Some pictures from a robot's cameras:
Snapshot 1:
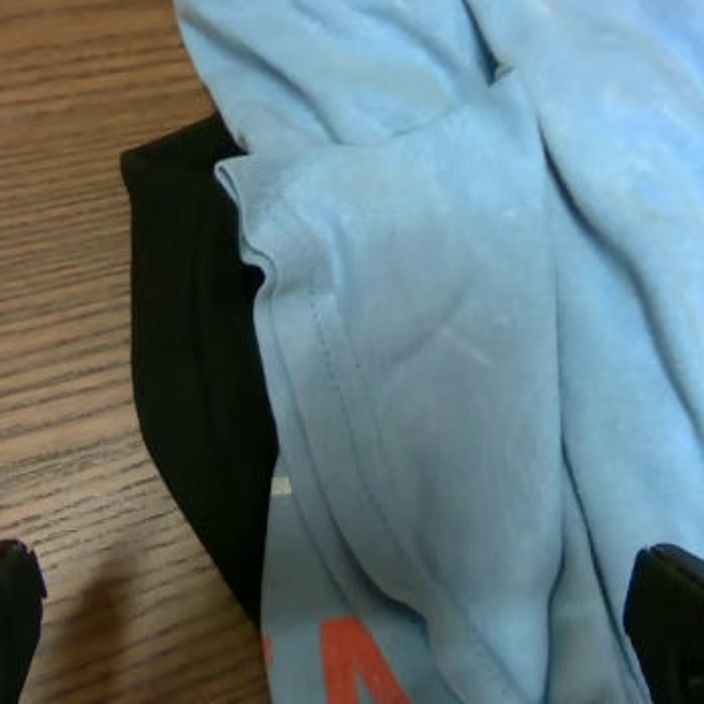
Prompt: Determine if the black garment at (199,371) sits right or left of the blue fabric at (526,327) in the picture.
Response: left

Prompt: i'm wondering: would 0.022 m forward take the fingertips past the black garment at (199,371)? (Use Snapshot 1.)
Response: no

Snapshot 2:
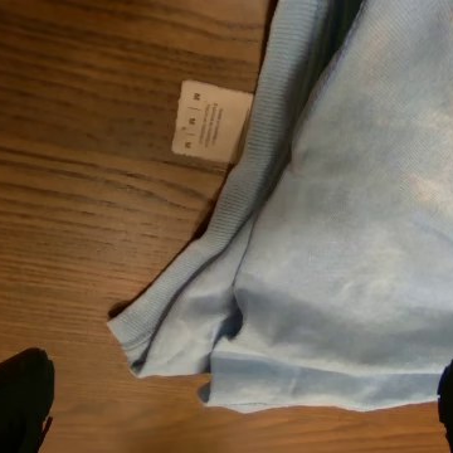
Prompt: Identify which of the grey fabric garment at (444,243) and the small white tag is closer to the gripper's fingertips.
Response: the small white tag

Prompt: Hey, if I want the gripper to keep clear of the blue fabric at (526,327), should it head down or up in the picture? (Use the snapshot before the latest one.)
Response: down

